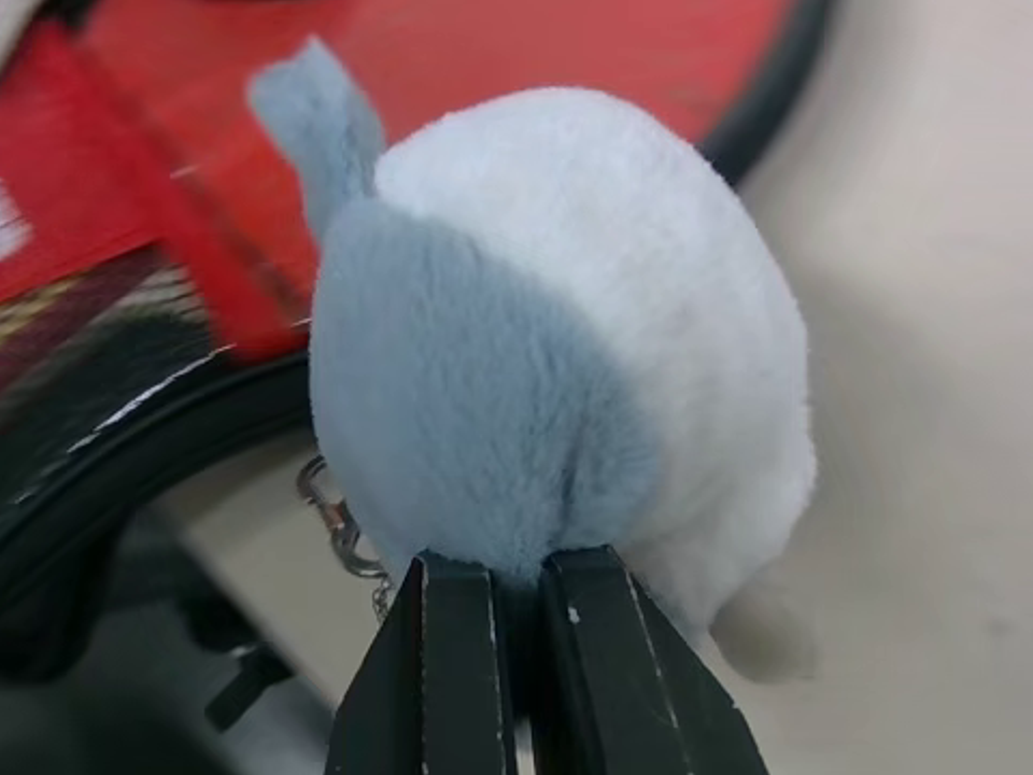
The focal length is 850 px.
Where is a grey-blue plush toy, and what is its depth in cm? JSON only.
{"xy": [562, 349], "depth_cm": 8.2}
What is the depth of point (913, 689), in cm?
15.6
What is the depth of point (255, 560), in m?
0.197
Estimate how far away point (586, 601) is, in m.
0.076
